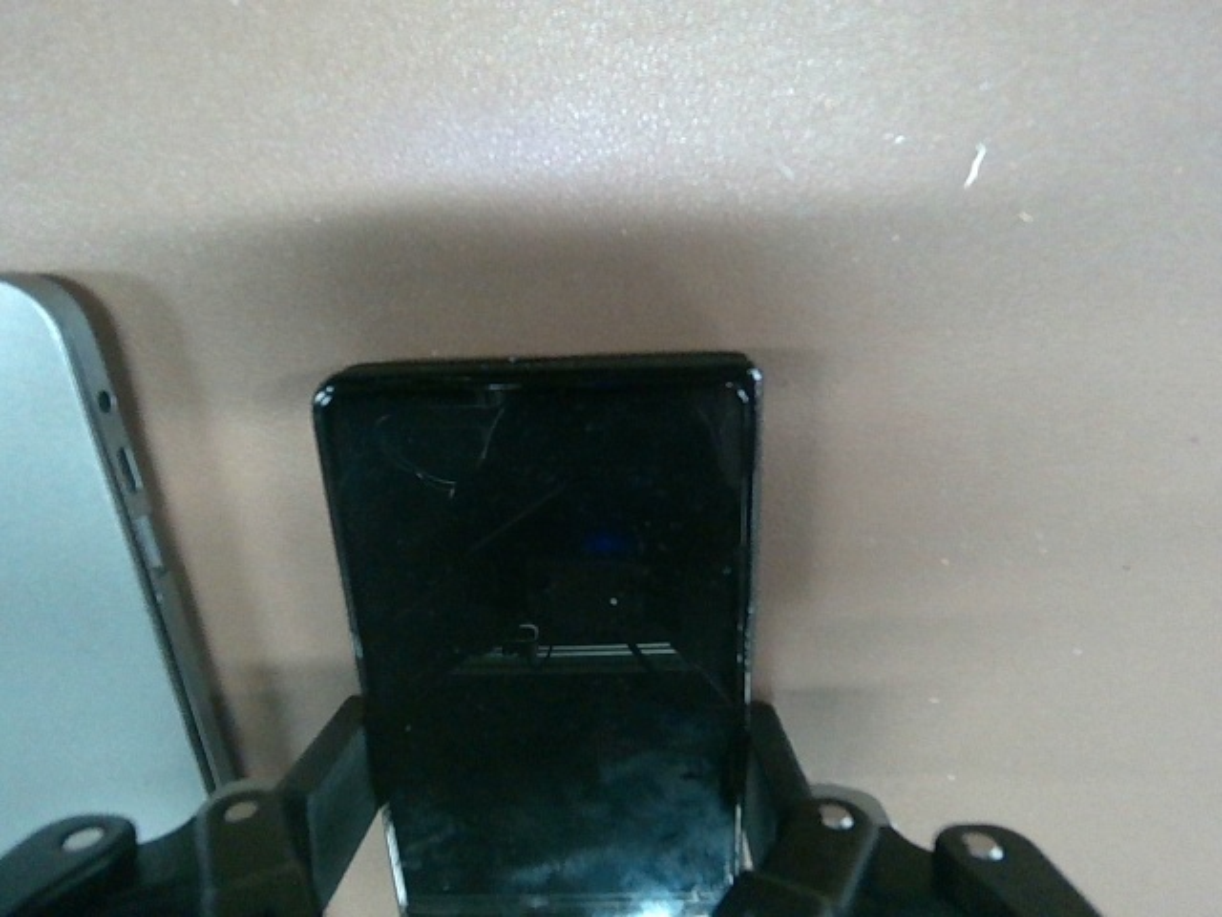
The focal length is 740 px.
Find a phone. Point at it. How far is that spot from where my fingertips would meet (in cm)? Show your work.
Where the fingertips would meet: pixel (567, 730), depth ≈ 16.4 cm
Phone: pixel (545, 516), depth ≈ 11.9 cm
Ahead = object depth - fingertip depth = 11.9 - 16.4 = -4.5 cm
Right of the fingertips ≈ -0.1 cm
Down from the fingertips ≈ -5.1 cm
Distance = sqrt(ahead^2 + right^2 + down^2) = sqrt((-4.5)^2 + (-0.1)^2 + (-5.1)^2) = 6.8 cm
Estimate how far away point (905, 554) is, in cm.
13.7
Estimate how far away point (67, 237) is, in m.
0.120
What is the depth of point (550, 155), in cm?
11.5
